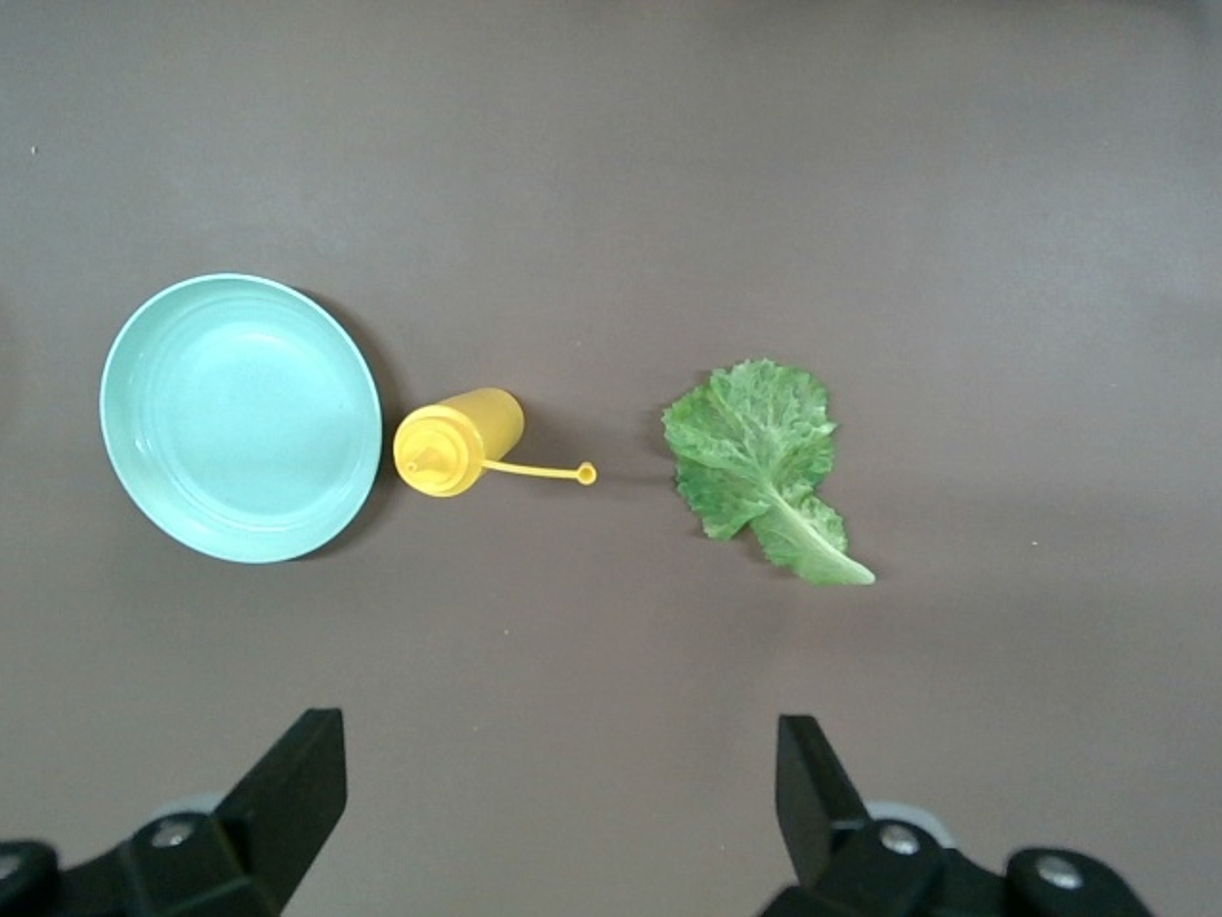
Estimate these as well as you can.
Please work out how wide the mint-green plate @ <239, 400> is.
roughly 19.9 centimetres

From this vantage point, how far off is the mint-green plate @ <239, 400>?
roughly 52.2 centimetres

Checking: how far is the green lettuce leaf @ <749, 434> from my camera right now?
roughly 49.3 centimetres

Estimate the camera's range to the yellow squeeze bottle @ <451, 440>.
roughly 36.9 centimetres

